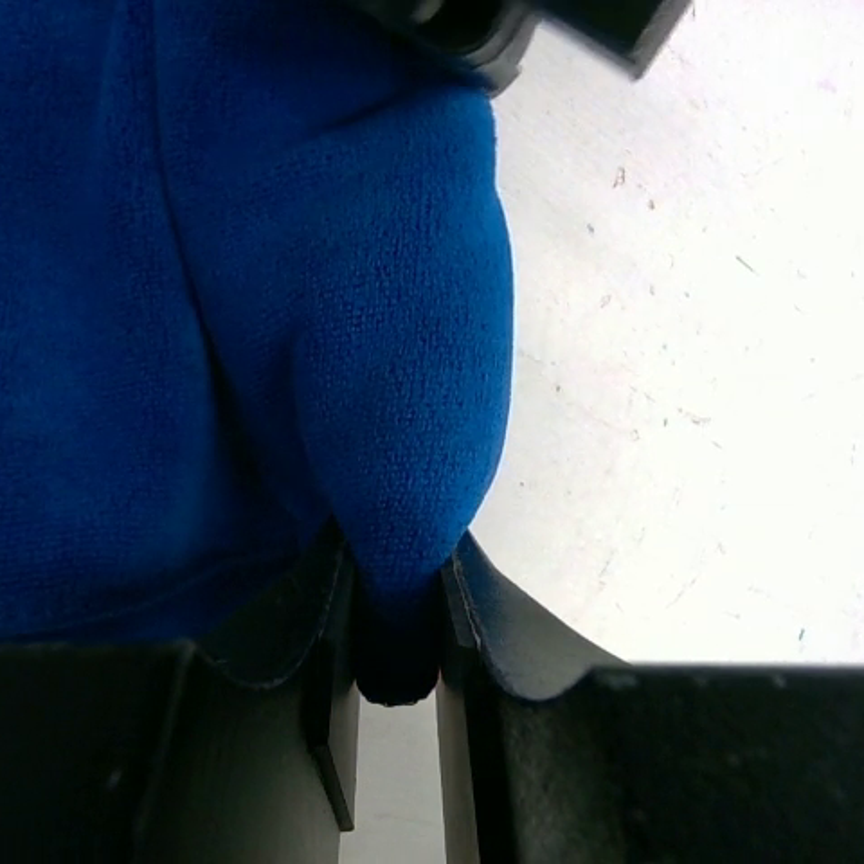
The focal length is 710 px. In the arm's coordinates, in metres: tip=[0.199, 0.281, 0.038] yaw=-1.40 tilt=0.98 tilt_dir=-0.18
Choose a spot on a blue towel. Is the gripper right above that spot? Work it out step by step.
Blue towel: pixel (164, 260)
Spot straight below the gripper: (347, 518)
Offset right in the picture: about -0.045 m
Offset up in the picture: about 0.055 m
Picture right, in the arm's axes = (cos(yaw), sin(yaw)) = (cos(-1.40), sin(-1.40)) = (0.170, -0.985)
Picture up, in the arm's axes = (-sin(yaw), cos(yaw)) = (0.985, 0.170)
Move = offset right * picture right + offset up * picture up = -0.045 * (0.170, -0.985) + 0.055 * (0.985, 0.170) = (0.047, 0.054) m
Target = tip + move = (0.199, 0.281) + (0.047, 0.054) = (0.246, 0.335) m
Distance to move = sqrt(0.047^2 + 0.054^2) = 0.072 m
Lined up (within 0.02 m)? 0.072 >= 0.02, so no
